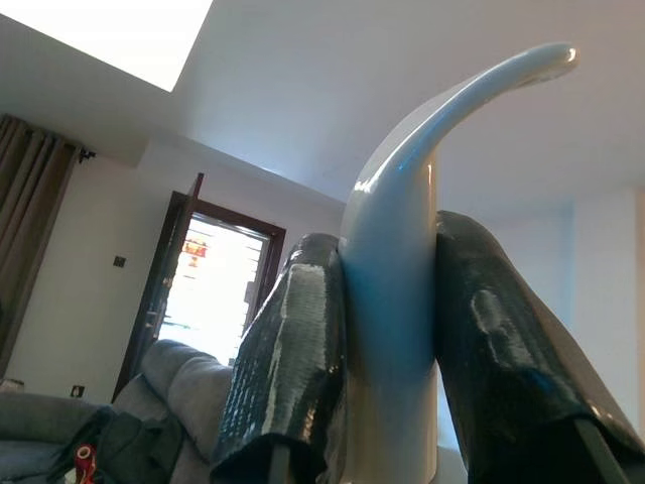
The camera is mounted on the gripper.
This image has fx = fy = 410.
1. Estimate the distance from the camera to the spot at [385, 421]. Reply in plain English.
Along the camera's viewing axis, the spot at [385, 421] is 8.4 centimetres out.
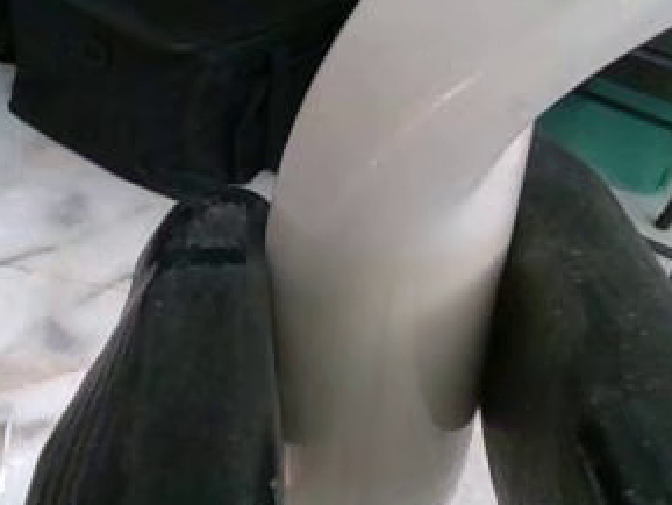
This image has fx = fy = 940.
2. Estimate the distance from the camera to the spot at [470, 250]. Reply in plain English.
Along the camera's viewing axis, the spot at [470, 250] is 7.3 centimetres out.
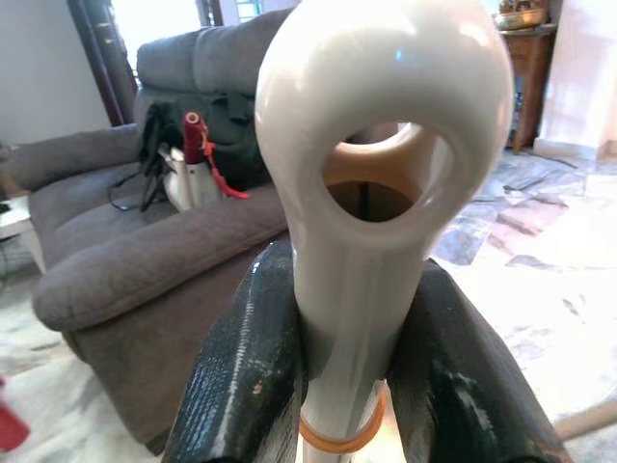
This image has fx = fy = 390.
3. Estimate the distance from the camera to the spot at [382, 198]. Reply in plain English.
Along the camera's viewing axis, the spot at [382, 198] is 6.2 centimetres out.
